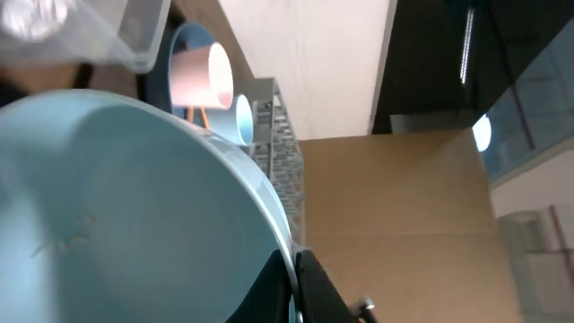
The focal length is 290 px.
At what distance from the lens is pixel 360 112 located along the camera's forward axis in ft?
3.47

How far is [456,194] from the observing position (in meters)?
1.09

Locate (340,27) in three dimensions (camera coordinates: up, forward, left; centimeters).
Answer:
(31.5, 67.8, -11.9)

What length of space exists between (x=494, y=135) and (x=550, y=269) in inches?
43.11

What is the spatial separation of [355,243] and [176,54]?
94.7 cm

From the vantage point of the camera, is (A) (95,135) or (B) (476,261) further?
(B) (476,261)

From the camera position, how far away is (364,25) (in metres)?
0.68

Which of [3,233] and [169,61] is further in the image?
[169,61]

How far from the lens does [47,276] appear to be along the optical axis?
0.11 m

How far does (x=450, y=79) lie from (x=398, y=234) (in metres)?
0.56

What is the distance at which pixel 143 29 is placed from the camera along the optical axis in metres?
0.21

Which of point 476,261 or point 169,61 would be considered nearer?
point 169,61

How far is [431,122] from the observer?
3.856ft

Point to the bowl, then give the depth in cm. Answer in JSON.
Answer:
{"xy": [117, 206], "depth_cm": 12.2}

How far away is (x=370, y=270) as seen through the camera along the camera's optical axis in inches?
41.59

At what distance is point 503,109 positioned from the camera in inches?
84.47

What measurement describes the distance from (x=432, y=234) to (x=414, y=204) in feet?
0.41

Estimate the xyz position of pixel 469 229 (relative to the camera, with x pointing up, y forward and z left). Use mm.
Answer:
(-242, 1043, -650)
